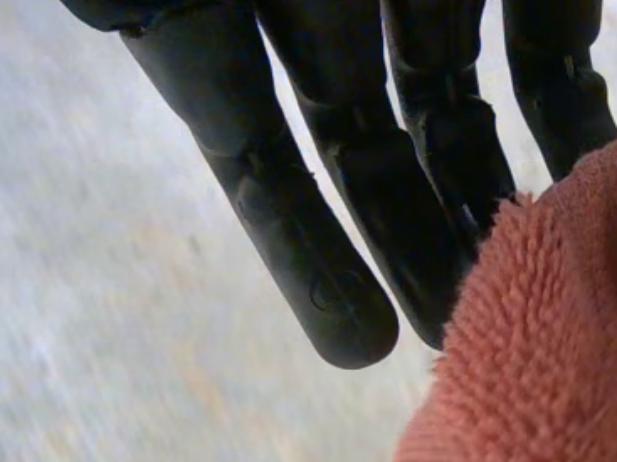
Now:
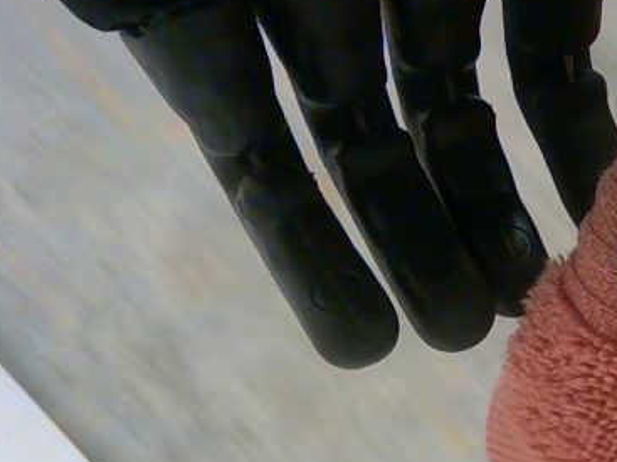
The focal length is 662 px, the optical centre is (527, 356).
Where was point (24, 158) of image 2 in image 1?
[129, 448]
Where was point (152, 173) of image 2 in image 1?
out of view
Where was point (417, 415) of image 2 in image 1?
out of view
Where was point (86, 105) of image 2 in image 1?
[190, 405]
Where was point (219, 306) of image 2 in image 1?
out of view
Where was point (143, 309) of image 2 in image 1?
out of view
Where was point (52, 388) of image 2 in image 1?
out of view
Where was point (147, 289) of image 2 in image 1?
out of view
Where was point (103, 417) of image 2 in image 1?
out of view
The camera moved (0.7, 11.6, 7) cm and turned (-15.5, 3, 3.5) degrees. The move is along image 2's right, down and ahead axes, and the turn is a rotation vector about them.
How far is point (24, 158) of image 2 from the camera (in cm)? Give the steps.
In image 1: (129, 448)
Lens distortion: too large to triangulate
Depth ≈ 57.3 cm
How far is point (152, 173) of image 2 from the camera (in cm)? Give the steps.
In image 1: out of view, so can't triangulate
Depth ≈ 58.4 cm
